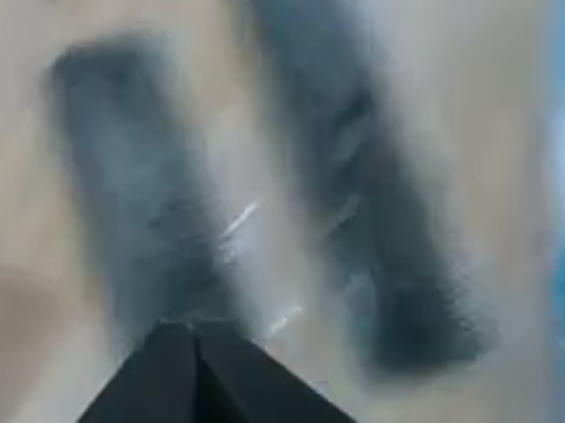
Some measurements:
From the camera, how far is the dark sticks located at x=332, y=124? 213 mm
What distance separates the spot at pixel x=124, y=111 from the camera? 207 mm
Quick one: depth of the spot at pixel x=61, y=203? 195 mm
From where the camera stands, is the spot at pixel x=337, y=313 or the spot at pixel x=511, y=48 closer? the spot at pixel x=337, y=313
